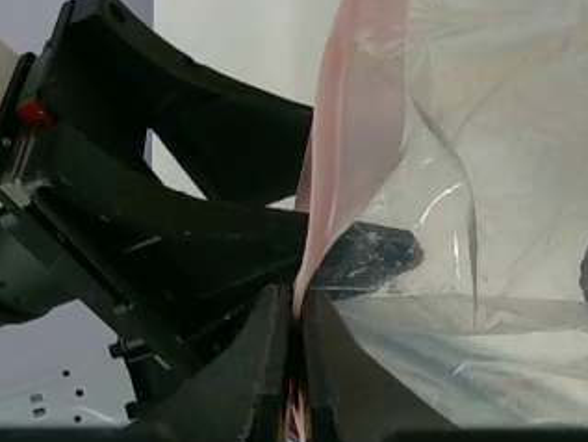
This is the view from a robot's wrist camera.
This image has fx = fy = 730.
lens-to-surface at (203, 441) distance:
73 mm
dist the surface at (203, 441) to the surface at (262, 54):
583 mm
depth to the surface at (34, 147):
192 mm
